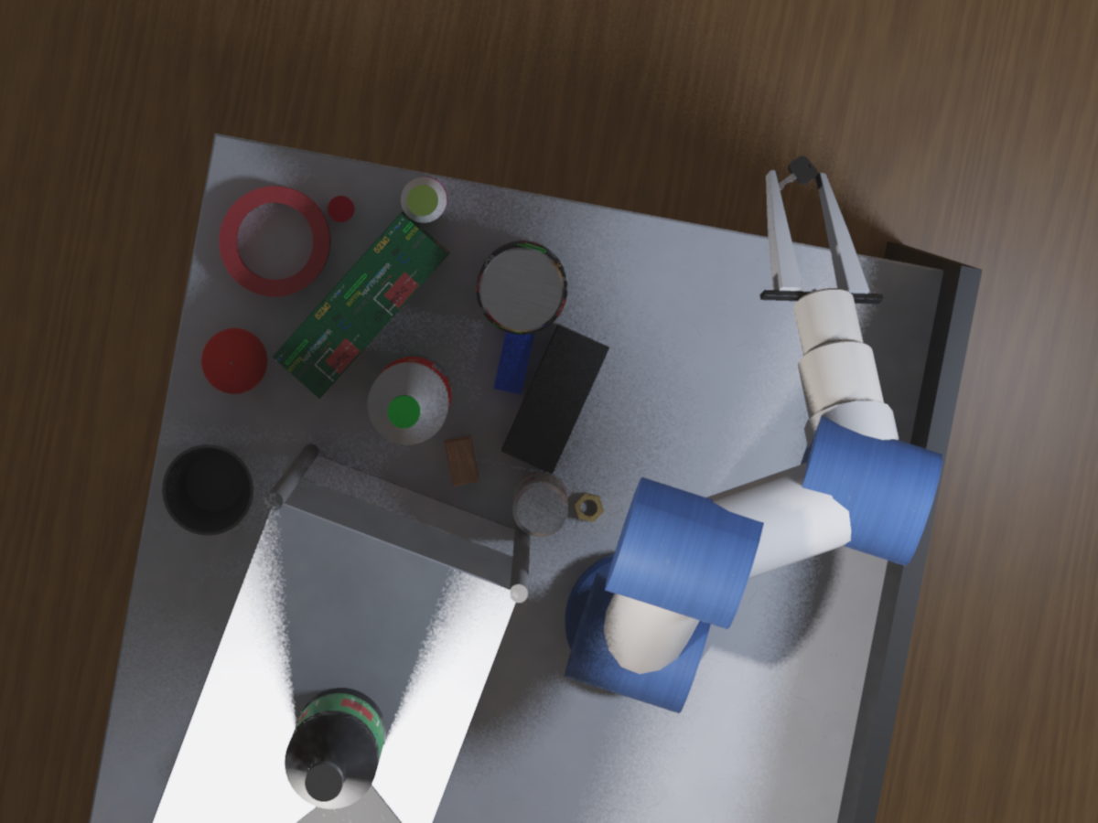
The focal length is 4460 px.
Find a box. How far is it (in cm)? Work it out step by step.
Pixel: (554, 399)
Endpoints: (526, 461), (583, 336)
Size in pixels = sqrt((583 - 526)**2 + (461 - 336)**2) = 137 px
Actual size ~ 13.5 cm
Distance = focal length * actual size / size in pixels = 4460 * 13.5 / 137 = 439.5 cm
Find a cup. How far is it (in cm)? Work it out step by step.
Pixel: (208, 489)
Endpoints: (175, 458), (239, 521)
Size in pixels = sqrt((239 - 175)**2 + (521 - 458)**2) = 90 px
Actual size ~ 8.7 cm
Distance = focal length * actual size / size in pixels = 4460 * 8.7 / 90 = 431.1 cm
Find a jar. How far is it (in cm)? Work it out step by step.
Pixel: (522, 287)
Endpoints: (521, 240), (521, 334)
Size in pixels = 334 - 240 = 94 px
Actual size ~ 9.0 cm
Distance = focal length * actual size / size in pixels = 4460 * 9.0 / 94 = 427.0 cm
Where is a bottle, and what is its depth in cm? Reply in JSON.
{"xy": [424, 199], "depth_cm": 424.7}
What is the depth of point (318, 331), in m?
4.283
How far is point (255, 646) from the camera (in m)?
3.802
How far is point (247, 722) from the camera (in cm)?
380.7
